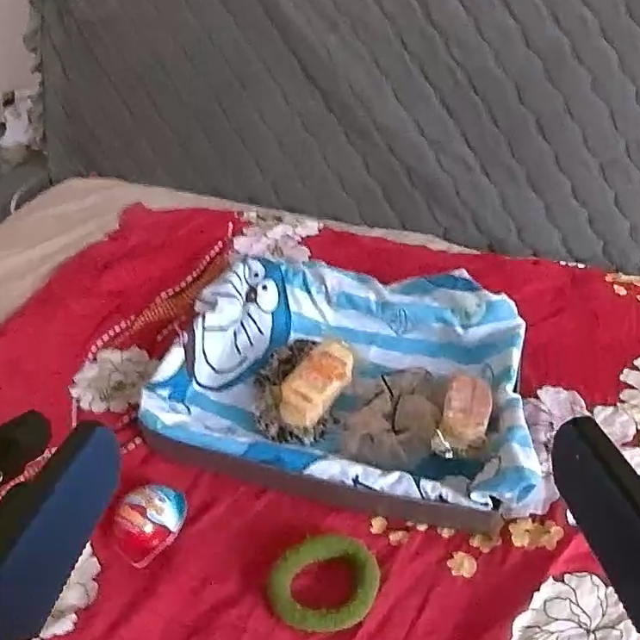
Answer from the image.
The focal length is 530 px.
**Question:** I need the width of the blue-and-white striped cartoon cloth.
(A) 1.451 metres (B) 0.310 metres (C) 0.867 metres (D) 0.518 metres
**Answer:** B

